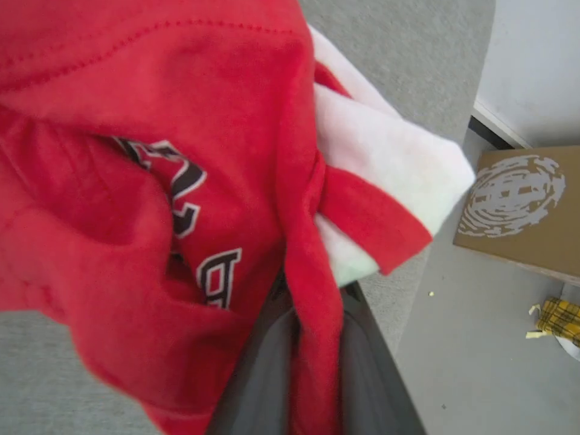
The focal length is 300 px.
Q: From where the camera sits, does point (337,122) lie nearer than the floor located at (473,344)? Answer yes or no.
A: yes
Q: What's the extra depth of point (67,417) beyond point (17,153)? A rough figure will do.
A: about 5 centimeters
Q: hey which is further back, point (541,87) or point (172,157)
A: point (541,87)
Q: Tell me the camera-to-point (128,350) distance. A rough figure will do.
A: about 9 centimeters
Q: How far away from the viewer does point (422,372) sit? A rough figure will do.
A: about 72 centimeters
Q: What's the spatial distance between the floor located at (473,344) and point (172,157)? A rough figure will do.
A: about 97 centimeters
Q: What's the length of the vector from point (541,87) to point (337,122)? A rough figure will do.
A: about 61 centimeters
